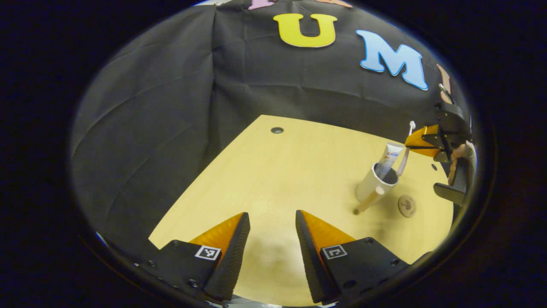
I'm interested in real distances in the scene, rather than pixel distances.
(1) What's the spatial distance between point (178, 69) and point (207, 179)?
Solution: 68.6 cm.
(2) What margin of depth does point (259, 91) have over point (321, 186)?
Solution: 39.3 cm.
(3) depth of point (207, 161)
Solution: 93.3 cm.
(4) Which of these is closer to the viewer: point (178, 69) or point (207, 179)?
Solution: Point (207, 179).
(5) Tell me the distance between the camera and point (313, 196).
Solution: 33.6 cm.
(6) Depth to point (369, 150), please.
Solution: 49.2 cm.
